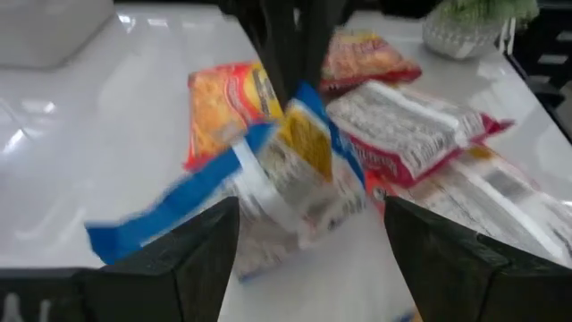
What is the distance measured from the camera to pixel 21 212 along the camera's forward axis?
0.795 ft

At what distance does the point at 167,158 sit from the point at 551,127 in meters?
0.397

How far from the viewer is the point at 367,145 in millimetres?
238

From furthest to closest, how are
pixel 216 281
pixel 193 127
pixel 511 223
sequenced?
1. pixel 193 127
2. pixel 511 223
3. pixel 216 281

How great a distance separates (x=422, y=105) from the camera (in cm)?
25.1

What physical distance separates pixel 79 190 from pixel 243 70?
0.195 m

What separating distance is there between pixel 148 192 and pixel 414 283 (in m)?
0.234

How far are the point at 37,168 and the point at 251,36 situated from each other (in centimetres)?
26.0

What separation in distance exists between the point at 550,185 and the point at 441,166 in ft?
0.409

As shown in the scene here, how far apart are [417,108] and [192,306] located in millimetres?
240

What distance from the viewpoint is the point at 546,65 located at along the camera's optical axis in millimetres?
525

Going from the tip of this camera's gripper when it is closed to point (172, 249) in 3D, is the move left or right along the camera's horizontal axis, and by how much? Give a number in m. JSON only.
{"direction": "left", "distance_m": 0.036}

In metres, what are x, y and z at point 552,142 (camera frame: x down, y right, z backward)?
(-0.021, 0.267, -0.289)

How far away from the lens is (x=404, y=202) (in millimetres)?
99

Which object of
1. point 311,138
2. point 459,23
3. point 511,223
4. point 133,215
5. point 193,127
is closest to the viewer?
point 311,138

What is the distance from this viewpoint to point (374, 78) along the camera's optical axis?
297 millimetres

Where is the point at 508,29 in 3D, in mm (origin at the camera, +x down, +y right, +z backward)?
(-188, 309, -403)

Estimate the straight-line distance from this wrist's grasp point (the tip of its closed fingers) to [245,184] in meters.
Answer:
0.030

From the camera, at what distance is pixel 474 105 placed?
327mm

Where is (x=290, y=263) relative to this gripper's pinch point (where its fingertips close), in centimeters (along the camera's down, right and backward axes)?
(5.5, -0.9, -10.7)

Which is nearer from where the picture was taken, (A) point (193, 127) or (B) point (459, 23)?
(A) point (193, 127)

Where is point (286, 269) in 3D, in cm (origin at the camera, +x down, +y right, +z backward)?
(7.8, -0.1, -21.4)

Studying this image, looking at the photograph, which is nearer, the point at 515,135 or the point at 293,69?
the point at 293,69

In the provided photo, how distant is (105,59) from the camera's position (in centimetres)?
38.5

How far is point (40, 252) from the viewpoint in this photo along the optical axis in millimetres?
221

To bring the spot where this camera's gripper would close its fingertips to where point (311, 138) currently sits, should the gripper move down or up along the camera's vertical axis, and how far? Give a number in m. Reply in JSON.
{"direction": "up", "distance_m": 0.029}

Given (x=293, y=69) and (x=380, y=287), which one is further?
(x=380, y=287)
